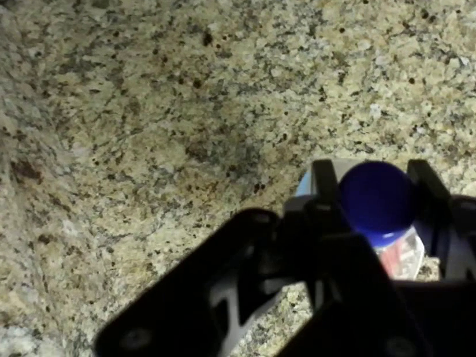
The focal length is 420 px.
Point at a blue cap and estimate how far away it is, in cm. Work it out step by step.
Pixel: (375, 185)
Endpoints: (355, 166), (401, 235)
Size in the image = sqrt((401 - 355)^2 + (235 - 166)^2) = 83 px
True size: about 2.9 cm
Distance = focal length * true size / size in the image = 420 * 2.9 / 83 = 14.7 cm
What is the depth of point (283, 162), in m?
0.36
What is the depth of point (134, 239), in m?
0.36
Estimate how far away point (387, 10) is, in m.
0.37
